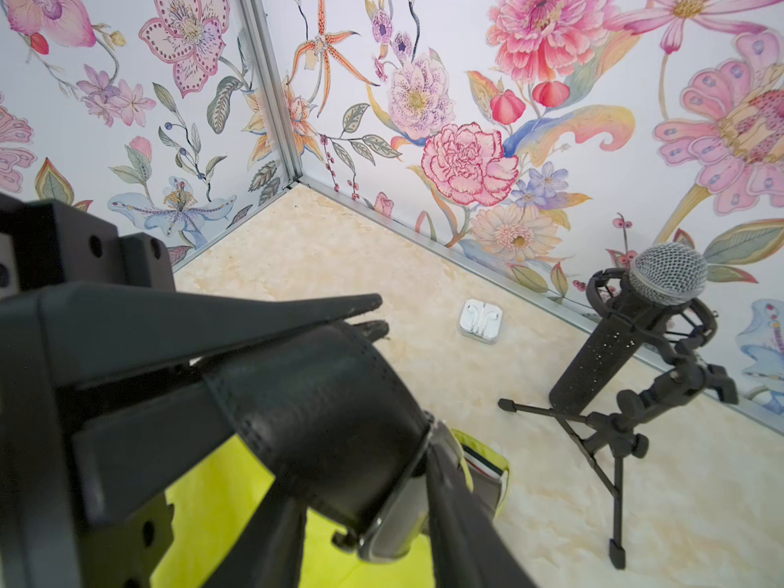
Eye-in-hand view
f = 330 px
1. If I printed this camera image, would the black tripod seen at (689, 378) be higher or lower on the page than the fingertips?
higher
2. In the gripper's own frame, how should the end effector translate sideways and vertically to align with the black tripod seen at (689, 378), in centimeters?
23.7 to the right and 8.1 down
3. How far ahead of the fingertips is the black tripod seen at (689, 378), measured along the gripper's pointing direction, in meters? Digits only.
0.127
